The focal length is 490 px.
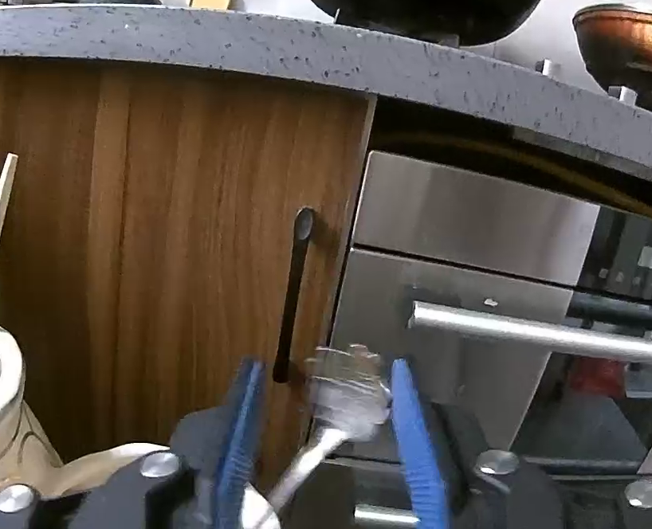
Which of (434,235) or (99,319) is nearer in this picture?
(434,235)

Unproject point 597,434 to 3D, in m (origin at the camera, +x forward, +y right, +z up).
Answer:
(0.442, 0.288, -0.182)

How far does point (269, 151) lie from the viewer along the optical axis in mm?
364

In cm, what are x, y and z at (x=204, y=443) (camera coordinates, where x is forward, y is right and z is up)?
(8.9, -2.3, -3.5)

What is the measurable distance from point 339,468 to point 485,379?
0.167m

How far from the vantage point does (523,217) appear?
37.2cm

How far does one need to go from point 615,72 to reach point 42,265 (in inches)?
29.87

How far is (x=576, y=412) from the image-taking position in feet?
1.421

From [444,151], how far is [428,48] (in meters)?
0.100

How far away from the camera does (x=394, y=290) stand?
0.397 meters

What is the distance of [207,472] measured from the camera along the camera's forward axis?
81mm

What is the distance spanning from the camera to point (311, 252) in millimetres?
388

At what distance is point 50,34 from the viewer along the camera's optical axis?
12.17 inches

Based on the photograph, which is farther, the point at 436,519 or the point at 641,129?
the point at 641,129

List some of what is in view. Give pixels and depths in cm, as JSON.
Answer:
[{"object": "silver metal fork", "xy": [340, 401], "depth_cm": 13.4}]

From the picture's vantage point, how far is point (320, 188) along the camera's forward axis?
1.222 ft

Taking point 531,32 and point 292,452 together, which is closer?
point 292,452

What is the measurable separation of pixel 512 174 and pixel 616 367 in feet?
0.733
